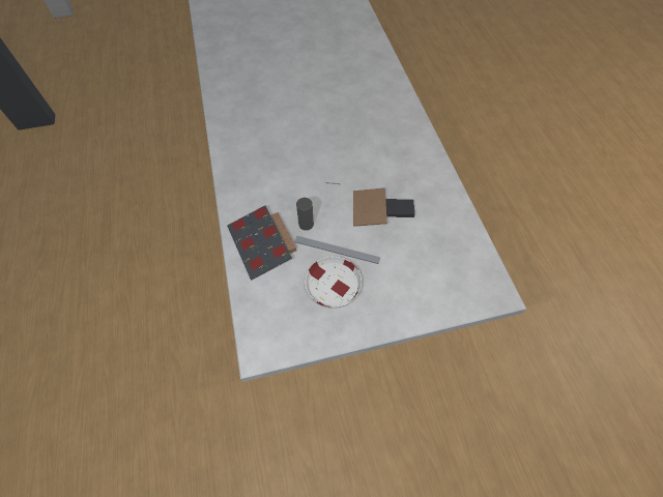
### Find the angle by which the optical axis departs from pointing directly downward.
30 deg

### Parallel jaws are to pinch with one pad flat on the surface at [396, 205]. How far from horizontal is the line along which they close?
90 deg

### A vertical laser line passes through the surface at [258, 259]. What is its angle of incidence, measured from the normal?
12 deg

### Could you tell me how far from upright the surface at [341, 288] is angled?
90 deg

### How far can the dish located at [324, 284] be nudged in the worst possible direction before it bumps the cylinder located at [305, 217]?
96 millimetres

